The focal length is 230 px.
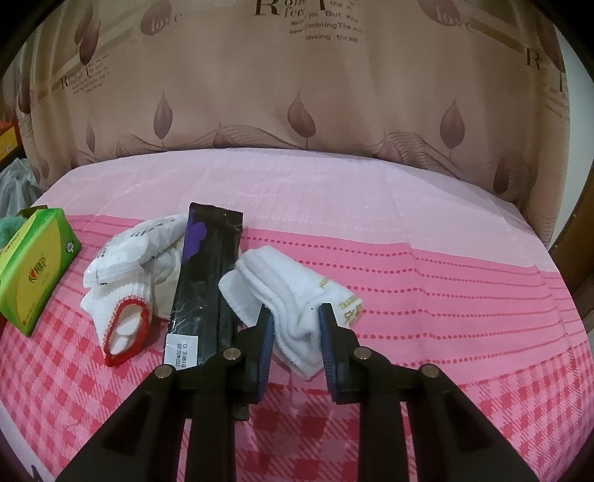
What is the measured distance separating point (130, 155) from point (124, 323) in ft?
1.62

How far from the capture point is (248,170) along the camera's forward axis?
0.996ft

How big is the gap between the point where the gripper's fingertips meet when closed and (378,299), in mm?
71

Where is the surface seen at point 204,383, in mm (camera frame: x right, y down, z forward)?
(-29, 43, 61)

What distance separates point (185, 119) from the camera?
1.132ft

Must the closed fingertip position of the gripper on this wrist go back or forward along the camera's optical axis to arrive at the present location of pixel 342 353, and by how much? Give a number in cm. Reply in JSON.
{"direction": "back", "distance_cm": 5.0}

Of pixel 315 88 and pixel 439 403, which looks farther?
pixel 315 88

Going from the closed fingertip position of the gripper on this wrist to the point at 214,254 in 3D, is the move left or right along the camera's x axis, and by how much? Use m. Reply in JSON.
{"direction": "left", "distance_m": 0.059}

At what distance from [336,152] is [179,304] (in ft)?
1.08

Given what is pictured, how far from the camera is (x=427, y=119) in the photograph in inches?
11.15

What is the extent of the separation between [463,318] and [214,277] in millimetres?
196

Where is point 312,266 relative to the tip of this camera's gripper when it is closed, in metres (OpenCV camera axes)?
(0.013, -0.025, 0.056)

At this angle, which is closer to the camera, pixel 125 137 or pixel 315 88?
pixel 315 88

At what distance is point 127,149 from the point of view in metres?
0.40

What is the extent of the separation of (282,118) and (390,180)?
196 mm

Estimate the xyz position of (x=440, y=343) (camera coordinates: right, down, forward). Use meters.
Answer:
(0.107, 0.067, 0.135)

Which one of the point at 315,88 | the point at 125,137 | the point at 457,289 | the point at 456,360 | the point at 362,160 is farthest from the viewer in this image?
the point at 125,137

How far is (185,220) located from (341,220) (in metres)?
0.15

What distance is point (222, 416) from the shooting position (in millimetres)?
49

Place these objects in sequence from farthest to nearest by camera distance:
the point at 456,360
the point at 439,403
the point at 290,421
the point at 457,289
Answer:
the point at 457,289 > the point at 456,360 > the point at 290,421 > the point at 439,403

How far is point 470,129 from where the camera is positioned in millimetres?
270

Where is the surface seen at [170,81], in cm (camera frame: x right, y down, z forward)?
(-23.1, -31.6, 29.0)

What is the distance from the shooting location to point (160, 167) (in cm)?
33.0

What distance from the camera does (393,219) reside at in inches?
9.26

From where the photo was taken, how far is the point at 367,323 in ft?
0.49

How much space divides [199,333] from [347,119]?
13.21 inches
